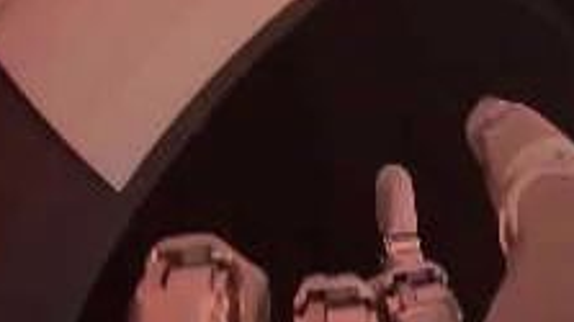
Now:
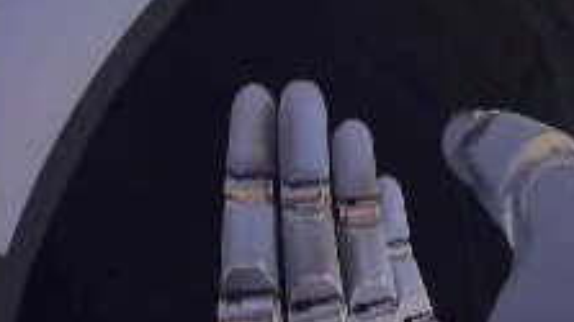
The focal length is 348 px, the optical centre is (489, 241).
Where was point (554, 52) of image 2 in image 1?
out of view
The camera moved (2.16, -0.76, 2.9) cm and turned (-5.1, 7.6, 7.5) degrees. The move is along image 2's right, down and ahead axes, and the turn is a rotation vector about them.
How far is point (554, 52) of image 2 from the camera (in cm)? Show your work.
In image 1: out of view, so can't triangulate
Depth by eye ≈ 83.9 cm
